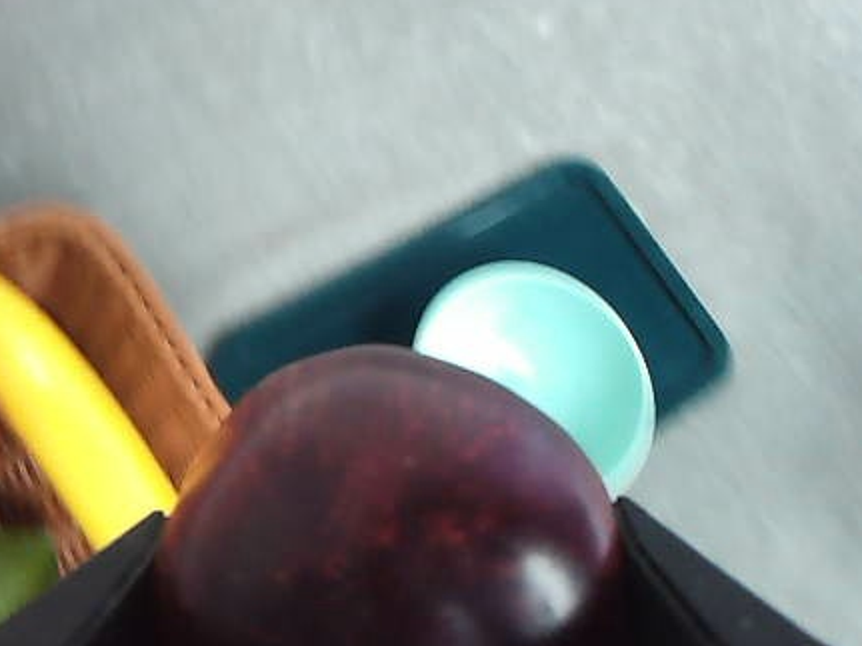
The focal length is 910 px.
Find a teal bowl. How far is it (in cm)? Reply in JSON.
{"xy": [519, 323], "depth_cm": 47.5}
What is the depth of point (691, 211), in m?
0.566
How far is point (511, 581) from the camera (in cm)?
9.1
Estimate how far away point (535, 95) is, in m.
0.568
